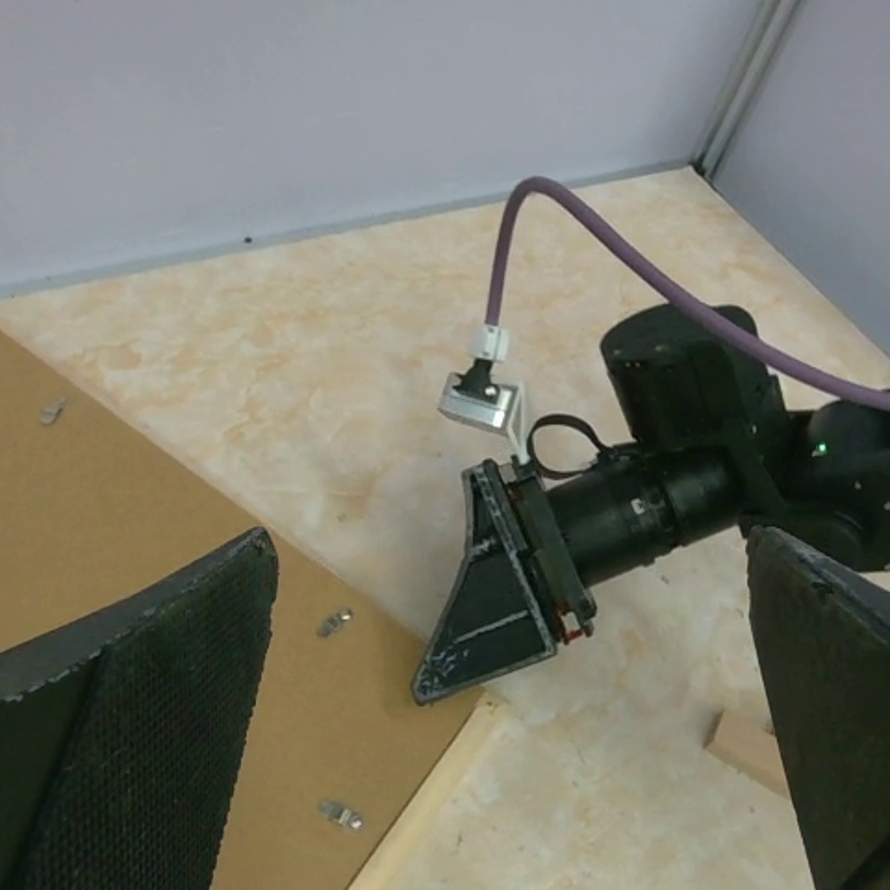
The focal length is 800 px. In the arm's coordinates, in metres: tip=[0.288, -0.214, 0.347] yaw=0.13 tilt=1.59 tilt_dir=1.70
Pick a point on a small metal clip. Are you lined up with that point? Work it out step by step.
Small metal clip: at (332, 807)
Spot straight below the gripper: below the image
Error right in the image ~ -0.021 m
Error up in the image ~ 0.044 m
Image right, in the arm's axes = (cos(yaw), sin(yaw)) = (cos(0.13), sin(0.13)) = (0.992, 0.130)
Image up, in the arm's axes = (-sin(yaw), cos(yaw)) = (-0.130, 0.992)
Move = error right * image right + error up * image up = -0.021 * (0.992, 0.130) + 0.044 * (-0.130, 0.992) = (-0.027, 0.041) m
Target = tip + move = (0.288, -0.214) + (-0.027, 0.041) = (0.261, -0.173) m
Length of the move = sqrt((-0.027)**2 + 0.041**2) = 0.049 m
Lined up (within 0.02 m)? 0.049 >= 0.02, so no
